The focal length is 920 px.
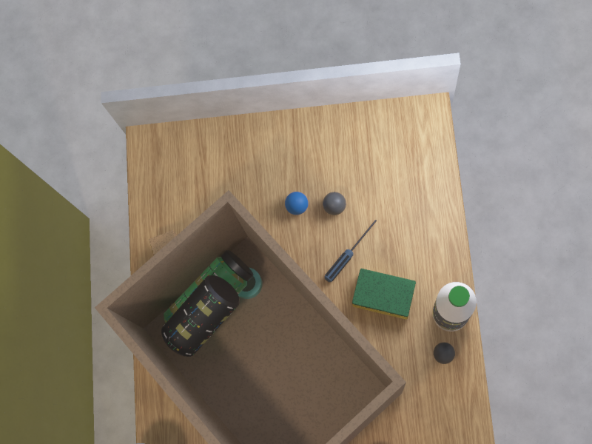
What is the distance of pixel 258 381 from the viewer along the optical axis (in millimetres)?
1507

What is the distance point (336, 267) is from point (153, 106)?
1.356 ft

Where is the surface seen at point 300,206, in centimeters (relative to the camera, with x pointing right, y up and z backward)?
(0.7, 2.5, -154.1)

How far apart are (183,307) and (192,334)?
0.044 metres

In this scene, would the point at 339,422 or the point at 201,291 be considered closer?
the point at 201,291

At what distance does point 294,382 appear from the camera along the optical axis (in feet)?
4.925

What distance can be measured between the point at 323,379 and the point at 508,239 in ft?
2.741

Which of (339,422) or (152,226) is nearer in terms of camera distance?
(339,422)

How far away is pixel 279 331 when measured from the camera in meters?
1.524

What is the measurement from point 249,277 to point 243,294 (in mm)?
52

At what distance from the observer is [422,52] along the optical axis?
7.551ft

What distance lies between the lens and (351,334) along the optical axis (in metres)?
1.296

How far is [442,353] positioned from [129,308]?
1.629 ft

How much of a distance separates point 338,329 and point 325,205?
23.2cm

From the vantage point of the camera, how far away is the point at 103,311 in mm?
1335

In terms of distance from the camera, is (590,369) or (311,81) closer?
(311,81)

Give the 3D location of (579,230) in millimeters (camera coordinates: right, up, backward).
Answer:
(663, -20, -2156)

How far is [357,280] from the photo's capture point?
150.4cm

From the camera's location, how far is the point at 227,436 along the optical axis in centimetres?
139.9

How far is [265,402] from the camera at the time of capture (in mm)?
1497

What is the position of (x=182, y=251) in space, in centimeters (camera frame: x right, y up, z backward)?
(-17.1, -4.4, -138.4)

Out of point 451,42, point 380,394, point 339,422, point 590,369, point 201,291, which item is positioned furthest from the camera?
point 451,42

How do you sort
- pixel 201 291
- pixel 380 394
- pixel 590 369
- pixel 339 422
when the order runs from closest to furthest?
pixel 380 394
pixel 201 291
pixel 339 422
pixel 590 369
